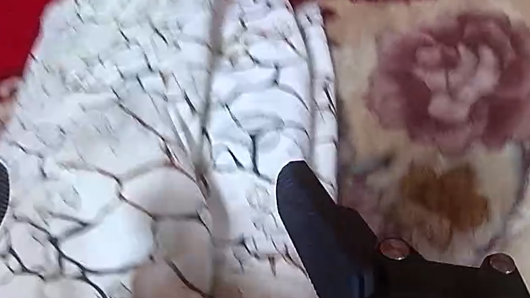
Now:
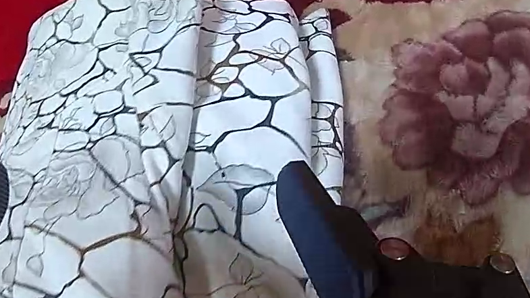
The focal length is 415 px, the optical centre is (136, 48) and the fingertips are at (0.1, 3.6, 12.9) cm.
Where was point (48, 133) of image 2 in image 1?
[75, 96]
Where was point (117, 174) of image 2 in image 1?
[148, 120]
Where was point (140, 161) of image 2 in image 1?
[166, 112]
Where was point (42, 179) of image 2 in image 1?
[72, 130]
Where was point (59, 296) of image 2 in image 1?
[96, 225]
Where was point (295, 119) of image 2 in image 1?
[297, 83]
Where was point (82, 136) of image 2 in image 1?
[109, 96]
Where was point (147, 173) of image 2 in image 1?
[174, 122]
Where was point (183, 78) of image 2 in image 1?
[202, 49]
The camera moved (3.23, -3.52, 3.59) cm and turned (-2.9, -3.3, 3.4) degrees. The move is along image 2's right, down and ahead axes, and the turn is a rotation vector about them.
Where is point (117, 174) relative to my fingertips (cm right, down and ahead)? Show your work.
In image 1: (148, 120)
Lens distortion: small
Corrected for the turn = (148, 120) rotated by (2.9, 3.3, -3.4) degrees = (175, 97)
Shift in y = 97 - 174 = -77 px
Pixels from centre = 97 - 48 = 49 px
Depth = (focal length · move down - pixels from centre · move ahead) / shift = (415 · (-3.52) - 49 · 3.59) / (-77) = (-1460.8 - 175.91) / (-77) = -1636.71 / (-77) = 21.3 cm
Right of the camera ≈ -1.0 cm
Down from the camera ≈ 6.7 cm
Offset = (right, down, depth) - fingertips = (-1.0, 6.7, 21.3) - (0.1, 3.6, 12.9) = (-1.1, 3.1, 8.4) cm
Between the fingers? no
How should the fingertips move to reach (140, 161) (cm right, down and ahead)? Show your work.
In image 1: (166, 112)
Lens distortion: small
Corrected for the turn = (166, 112) rotated by (2.9, 3.3, -3.4) degrees = (193, 88)
Shift in y = 88 - 161 = -73 px
Pixels from centre = 88 - 48 = 40 px
Depth = (focal length · move down - pixels from centre · move ahead) / shift = (415 · (-3.52) - 40 · 3.59) / (-73) = (-1460.8 - 143.6) / (-73) = -1604.4 / (-73) = 22.0 cm
Right of the camera = (x - centre x) · depth / focal length = (140 - 136) · 22.0 / 415 = 0.2 cm
Down from the camera = (y - centre y) · depth / focal length = (161 - 48) · 22.0 / 415 = 6.0 cm
Offset = (right, down, depth) - fingertips = (0.2, 6.0, 22.0) - (0.1, 3.6, 12.9) = (0.1, 2.4, 9.1) cm
Between the fingers? no
